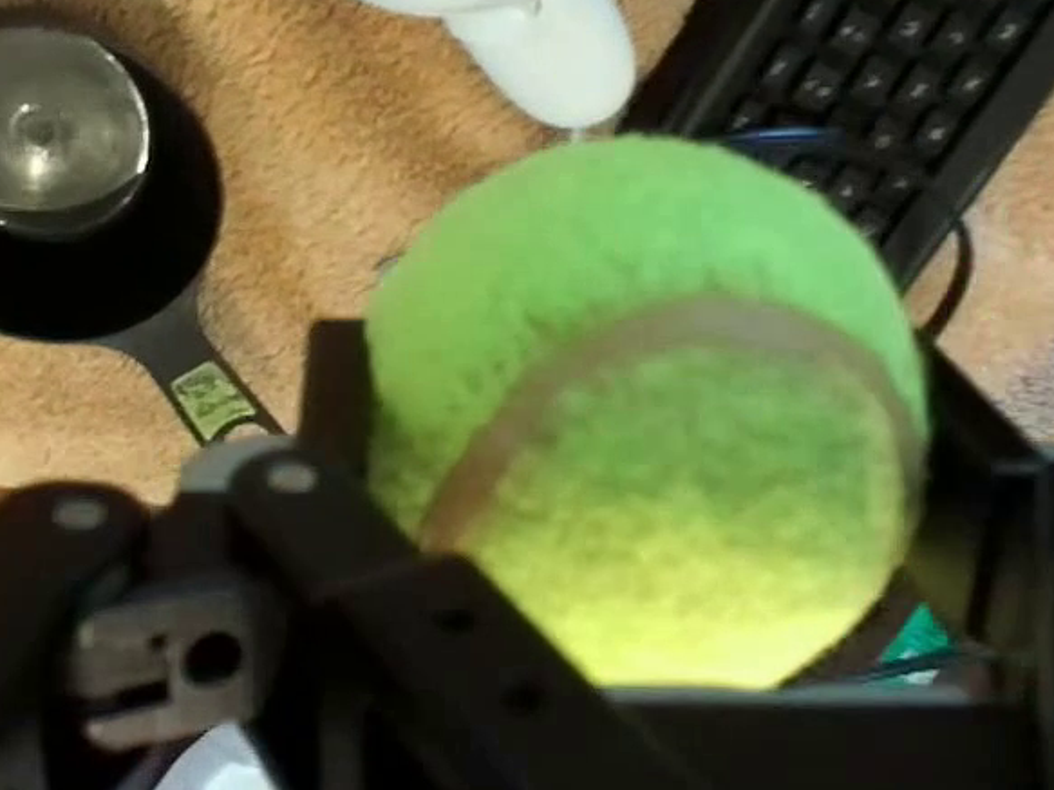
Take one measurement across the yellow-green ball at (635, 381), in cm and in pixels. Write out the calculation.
Real span ~ 6.2 cm
Endpoints: (436, 219), (885, 584)
Span in pixels = sqrt((885 - 436)**2 + (584 - 219)**2) = 579 px
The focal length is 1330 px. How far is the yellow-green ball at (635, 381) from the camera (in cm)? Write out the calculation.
Distance = focal length * real span / span in pixels = 1330 * 6.2 / 579 = 14.2 cm
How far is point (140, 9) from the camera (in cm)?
34.5
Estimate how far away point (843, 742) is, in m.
0.091
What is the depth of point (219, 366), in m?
0.372
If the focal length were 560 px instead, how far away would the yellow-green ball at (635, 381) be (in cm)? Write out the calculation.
Distance = focal length * real span / span in pixels = 560 * 6.2 / 579 = 6.0 cm
